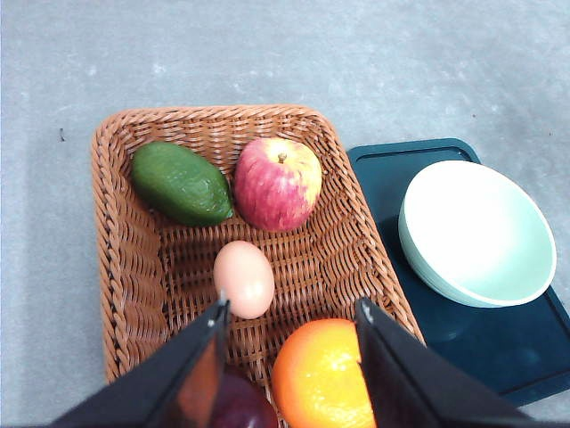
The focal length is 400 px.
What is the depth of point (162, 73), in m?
0.43
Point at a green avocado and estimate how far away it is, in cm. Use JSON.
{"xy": [175, 180], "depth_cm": 29.9}
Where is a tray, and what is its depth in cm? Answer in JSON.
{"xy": [513, 348], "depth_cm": 36.0}
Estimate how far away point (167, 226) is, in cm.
33.5
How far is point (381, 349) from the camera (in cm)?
9.8
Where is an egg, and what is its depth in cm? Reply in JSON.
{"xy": [242, 267], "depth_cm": 29.0}
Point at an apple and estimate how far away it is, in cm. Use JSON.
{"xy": [278, 177], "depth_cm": 29.8}
